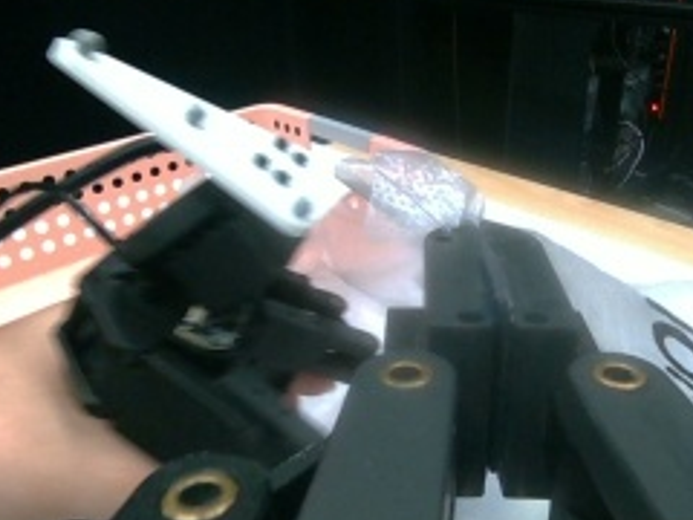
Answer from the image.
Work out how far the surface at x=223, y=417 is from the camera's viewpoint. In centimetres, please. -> 17.1 cm
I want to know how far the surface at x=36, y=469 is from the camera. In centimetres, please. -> 18.2 cm
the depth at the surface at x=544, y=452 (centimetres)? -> 8.0 cm
